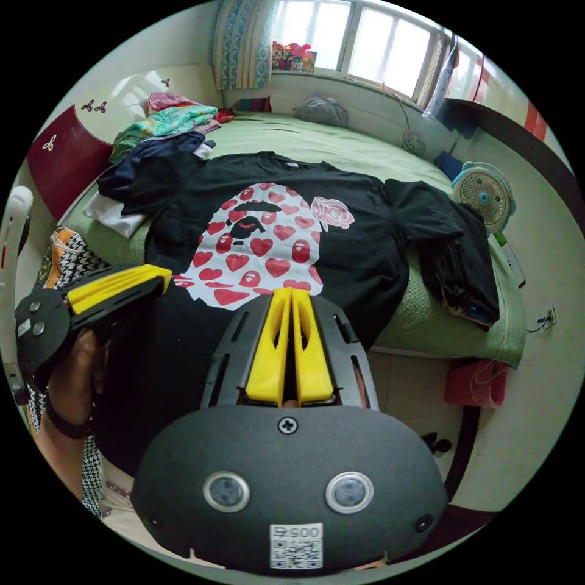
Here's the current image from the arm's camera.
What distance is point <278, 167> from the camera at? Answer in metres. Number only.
0.393

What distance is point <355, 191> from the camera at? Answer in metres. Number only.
0.368

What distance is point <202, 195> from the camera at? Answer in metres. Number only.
0.320

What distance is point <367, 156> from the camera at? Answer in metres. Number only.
0.545

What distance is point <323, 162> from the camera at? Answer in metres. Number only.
0.423

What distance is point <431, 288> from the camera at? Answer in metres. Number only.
0.259

